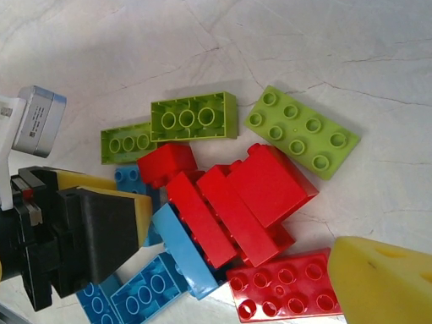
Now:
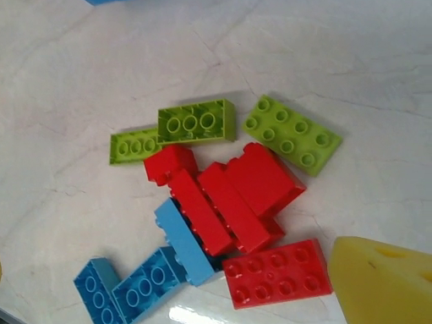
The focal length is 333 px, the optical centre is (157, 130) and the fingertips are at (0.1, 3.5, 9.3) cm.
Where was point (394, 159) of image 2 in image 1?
[421, 162]
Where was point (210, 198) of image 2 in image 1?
[211, 205]
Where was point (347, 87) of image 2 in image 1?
[366, 77]
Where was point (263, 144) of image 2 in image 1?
[270, 144]
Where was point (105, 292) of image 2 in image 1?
[103, 297]
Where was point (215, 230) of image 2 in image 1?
[217, 240]
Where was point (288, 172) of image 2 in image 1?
[299, 176]
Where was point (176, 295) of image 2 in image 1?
[178, 303]
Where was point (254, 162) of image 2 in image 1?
[260, 167]
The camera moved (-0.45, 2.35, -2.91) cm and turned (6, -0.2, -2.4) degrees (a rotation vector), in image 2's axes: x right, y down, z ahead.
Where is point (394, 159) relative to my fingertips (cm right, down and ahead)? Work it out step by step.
Match in image 1: (421, 162)
Lens distortion: small
Corrected for the turn = (421, 162) rotated by (-6, 0.2, 2.4) degrees = (425, 209)
Shift in y = 209 - 159 = 50 px
Pixels from centre = 209 - 130 = 79 px
Depth = (focal length * move down - pixels from centre * move ahead) / shift = (333 * 2.35 - 79 * (-2.91)) / 50 = (782.55 - (-229.89)) / 50 = 1012.44 / 50 = 20.2 cm
Right of the camera ≈ 14.6 cm
Down from the camera ≈ 1.8 cm
From the fingertips = (right, down, depth) - fingertips = (14.6, 1.8, 20.2) - (0.1, 3.5, 9.3) = (14.5, -1.7, 10.9) cm
Between the fingers? no
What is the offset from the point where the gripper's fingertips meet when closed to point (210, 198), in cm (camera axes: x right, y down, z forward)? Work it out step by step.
Match in image 1: (211, 205)
Lens distortion: small
Corrected for the turn = (211, 205) rotated by (-6, 0.2, 2.4) degrees = (210, 245)
Shift in y = 245 - 198 = 47 px
Pixels from centre = 245 - 130 = 115 px
Depth = (focal length * move down - pixels from centre * move ahead) / shift = (333 * 2.35 - 115 * (-2.91)) / 47 = (782.55 - (-334.65)) / 47 = 1117.2 / 47 = 23.8 cm
Right of the camera = (x - centre x) * depth / focal length = (210 - 157) * 23.8 / 333 = 3.8 cm
Down from the camera = (y - centre y) * depth / focal length = (198 - 130) * 23.8 / 333 = 4.9 cm
From the fingertips = (right, down, depth) - fingertips = (3.8, 4.9, 23.8) - (0.1, 3.5, 9.3) = (3.7, 1.4, 14.5) cm
Between the fingers? no
